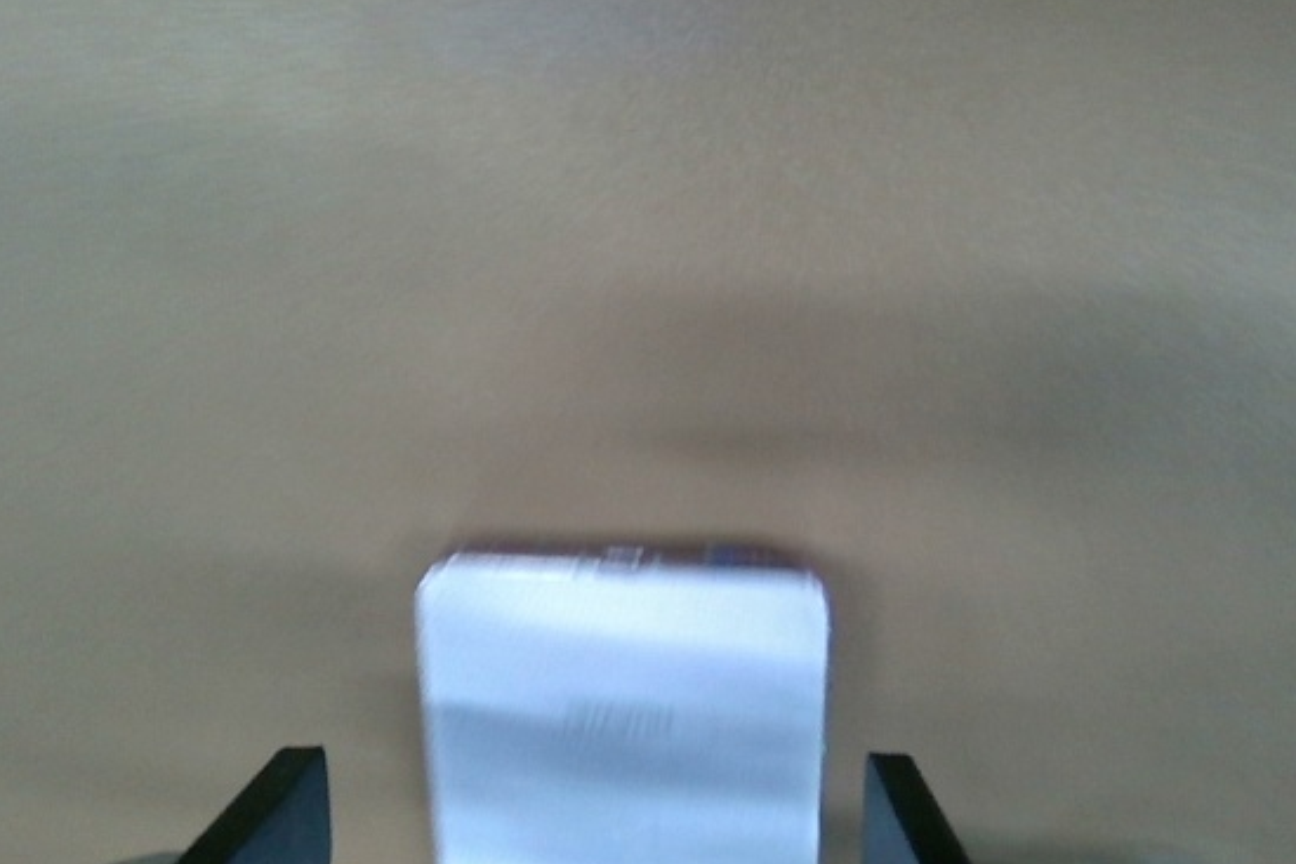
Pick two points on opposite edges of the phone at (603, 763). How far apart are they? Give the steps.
True span ≈ 7.5 cm
Edges: (427, 760), (820, 767)
Span in pixels = √((820 − 427)² + (767 − 760)²) = 393 px
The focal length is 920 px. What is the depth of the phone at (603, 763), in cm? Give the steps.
Distance = focal length × true span ÷ span in pixels = 920 × 7.5 ÷ 393 = 17.6 cm
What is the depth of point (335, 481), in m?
0.177
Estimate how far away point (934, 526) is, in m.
0.174
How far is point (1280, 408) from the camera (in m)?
0.165
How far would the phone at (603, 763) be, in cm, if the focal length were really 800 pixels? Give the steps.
Distance = focal length × true span ÷ span in pixels = 800 × 7.5 ÷ 393 = 15.3 cm
